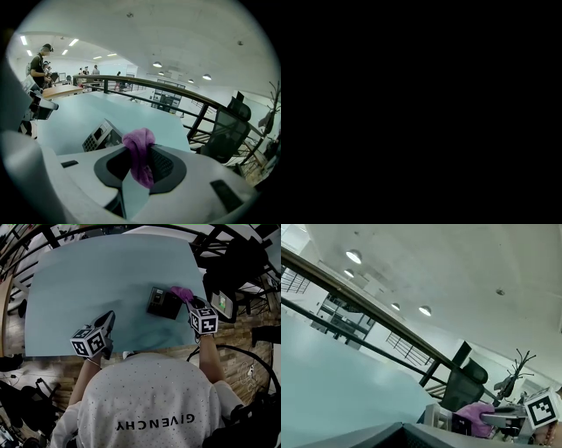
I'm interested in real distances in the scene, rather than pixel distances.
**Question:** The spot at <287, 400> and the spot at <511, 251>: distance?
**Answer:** Close to 360 cm.

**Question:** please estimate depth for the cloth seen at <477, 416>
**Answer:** Estimated at 32 cm.

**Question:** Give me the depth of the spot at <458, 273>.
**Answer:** Looks like 375 cm.

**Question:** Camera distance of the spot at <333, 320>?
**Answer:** Approximately 630 cm.

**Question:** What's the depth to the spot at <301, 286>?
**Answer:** 443 cm.

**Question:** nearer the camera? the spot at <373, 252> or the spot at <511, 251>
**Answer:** The spot at <511, 251> is closest.

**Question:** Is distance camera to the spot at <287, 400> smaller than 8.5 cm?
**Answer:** No.

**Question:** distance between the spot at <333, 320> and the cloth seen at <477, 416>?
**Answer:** The distance is about 782 cm.

